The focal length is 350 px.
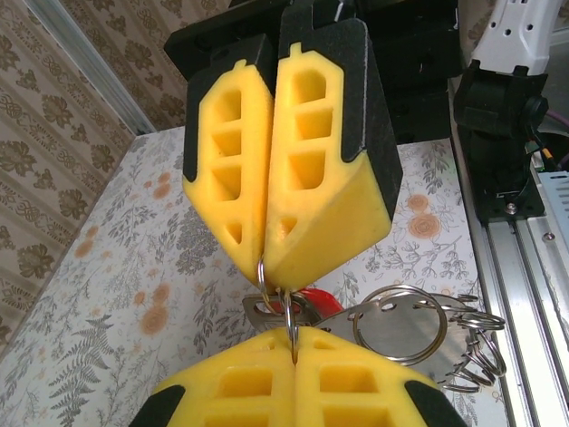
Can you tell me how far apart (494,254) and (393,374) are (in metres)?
0.412

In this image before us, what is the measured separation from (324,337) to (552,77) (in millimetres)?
676

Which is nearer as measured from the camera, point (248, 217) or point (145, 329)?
point (248, 217)

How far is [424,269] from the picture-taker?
42.4 centimetres

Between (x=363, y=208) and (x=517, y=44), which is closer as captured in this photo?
(x=363, y=208)

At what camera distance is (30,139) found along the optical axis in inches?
26.83

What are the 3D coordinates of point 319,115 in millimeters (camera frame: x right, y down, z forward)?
(9, -25, 91)

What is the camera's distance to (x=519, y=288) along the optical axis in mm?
375

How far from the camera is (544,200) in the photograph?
42.8 centimetres

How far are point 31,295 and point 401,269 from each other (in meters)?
0.659

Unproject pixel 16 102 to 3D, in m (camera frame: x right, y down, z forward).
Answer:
(-0.506, -0.209, 0.664)

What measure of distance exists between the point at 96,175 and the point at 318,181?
0.850m

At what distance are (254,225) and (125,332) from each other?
1.670 feet

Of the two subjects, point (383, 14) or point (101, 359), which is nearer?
point (383, 14)

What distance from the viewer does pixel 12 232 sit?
0.635 meters

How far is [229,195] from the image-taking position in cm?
10.7

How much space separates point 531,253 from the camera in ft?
1.288

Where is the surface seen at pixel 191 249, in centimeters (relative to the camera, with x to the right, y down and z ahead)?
(-15.1, 5.9, 57.7)

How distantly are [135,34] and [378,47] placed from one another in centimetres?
79.1

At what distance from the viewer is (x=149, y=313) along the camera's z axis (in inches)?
20.64

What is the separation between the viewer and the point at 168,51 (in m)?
0.130

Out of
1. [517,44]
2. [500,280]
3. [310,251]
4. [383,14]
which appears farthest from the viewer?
[500,280]

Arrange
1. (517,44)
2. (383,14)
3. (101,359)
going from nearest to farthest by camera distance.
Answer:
(383,14) → (517,44) → (101,359)
